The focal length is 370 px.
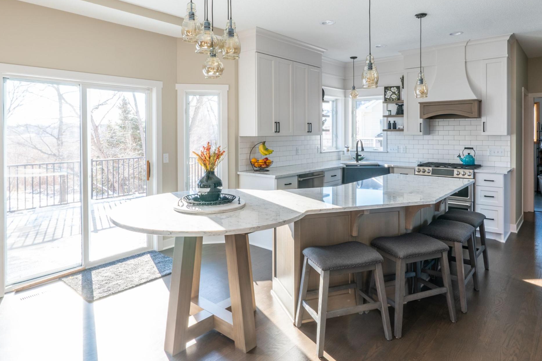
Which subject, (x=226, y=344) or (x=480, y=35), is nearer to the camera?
(x=226, y=344)

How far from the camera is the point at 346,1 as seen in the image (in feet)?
12.0

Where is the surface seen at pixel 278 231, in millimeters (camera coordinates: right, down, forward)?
(60, 425, 3076)

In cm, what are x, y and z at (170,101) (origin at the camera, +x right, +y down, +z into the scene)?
(-124, -98, 457)

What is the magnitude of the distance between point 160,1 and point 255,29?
1248 millimetres

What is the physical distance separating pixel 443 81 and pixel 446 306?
354cm

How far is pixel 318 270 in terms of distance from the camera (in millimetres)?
2374

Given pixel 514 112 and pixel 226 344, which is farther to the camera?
pixel 514 112

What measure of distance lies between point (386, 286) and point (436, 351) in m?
0.64

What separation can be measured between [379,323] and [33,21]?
3.94 m

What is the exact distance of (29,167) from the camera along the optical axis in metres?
3.53

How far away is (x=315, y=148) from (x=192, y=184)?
230 centimetres

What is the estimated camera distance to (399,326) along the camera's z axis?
8.32 feet

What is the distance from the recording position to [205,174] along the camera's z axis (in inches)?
101

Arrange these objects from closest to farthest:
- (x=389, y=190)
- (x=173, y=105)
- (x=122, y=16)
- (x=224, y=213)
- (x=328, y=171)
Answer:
(x=224, y=213), (x=389, y=190), (x=122, y=16), (x=173, y=105), (x=328, y=171)

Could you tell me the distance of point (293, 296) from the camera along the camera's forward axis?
279cm

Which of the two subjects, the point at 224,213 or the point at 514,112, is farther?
the point at 514,112

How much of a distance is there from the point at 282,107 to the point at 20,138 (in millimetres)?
2986

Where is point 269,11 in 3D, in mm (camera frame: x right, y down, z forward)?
(-11, -1785, 3939)

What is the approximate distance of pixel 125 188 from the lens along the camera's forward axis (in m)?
4.30

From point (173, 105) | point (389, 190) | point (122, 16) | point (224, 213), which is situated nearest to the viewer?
point (224, 213)

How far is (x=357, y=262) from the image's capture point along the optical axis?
239cm

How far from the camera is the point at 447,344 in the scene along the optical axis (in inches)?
96.7
